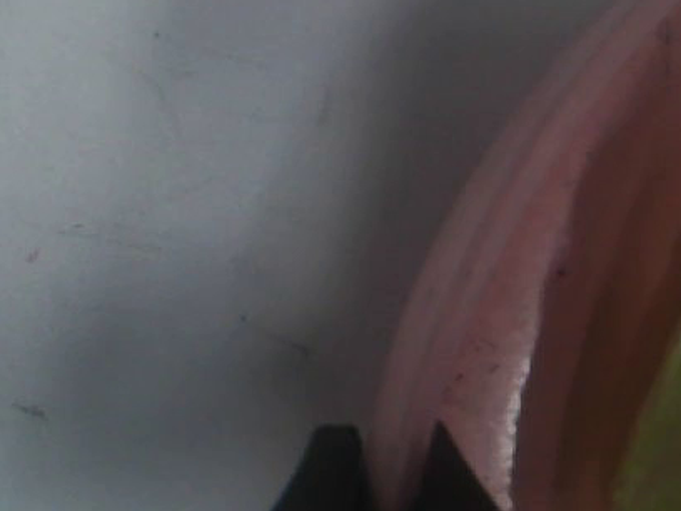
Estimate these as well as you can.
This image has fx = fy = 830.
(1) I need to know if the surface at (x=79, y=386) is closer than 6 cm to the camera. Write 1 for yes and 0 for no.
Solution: 0
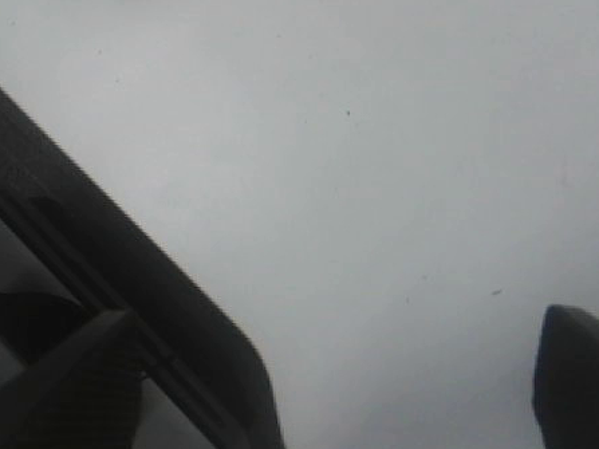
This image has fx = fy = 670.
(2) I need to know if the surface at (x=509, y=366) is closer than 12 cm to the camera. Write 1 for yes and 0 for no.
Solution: 0
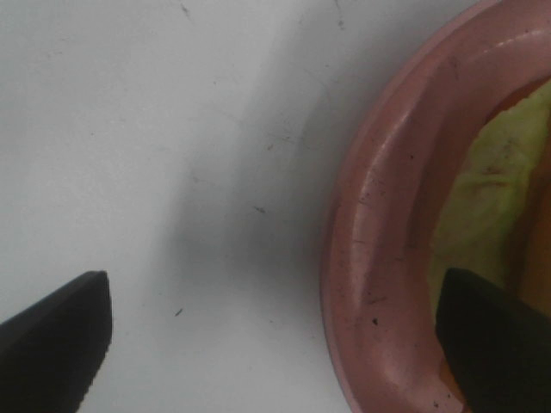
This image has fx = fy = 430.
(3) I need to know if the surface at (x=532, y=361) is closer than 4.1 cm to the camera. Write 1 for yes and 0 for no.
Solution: 0
